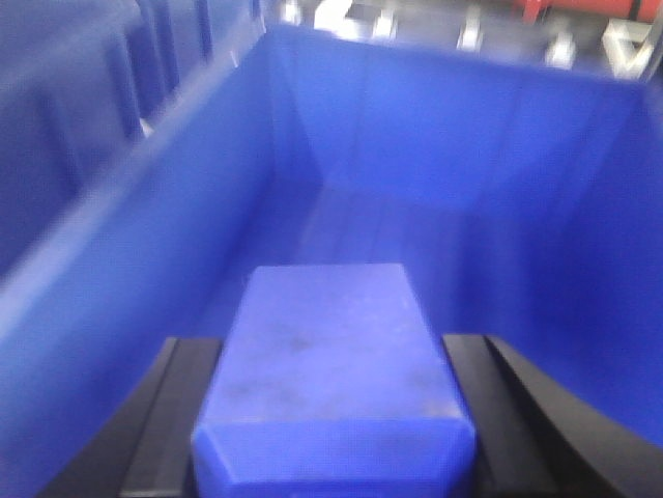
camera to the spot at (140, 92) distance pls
20.7 inches
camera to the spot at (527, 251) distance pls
19.6 inches
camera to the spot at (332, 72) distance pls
18.5 inches
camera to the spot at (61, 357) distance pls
10.0 inches
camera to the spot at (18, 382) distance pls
9.0 inches
